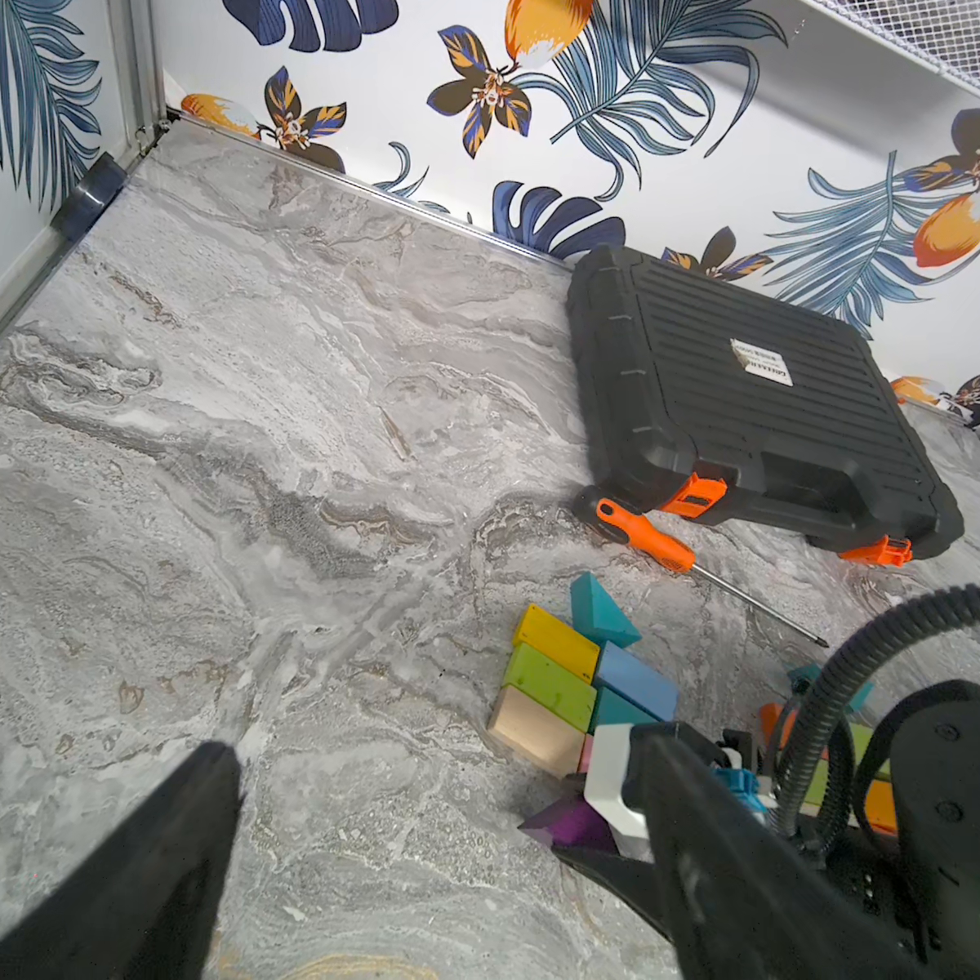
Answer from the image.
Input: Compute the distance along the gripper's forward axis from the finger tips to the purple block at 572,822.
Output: 13.2 cm
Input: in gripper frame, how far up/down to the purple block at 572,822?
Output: 22.9 cm down
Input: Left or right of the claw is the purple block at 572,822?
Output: Right
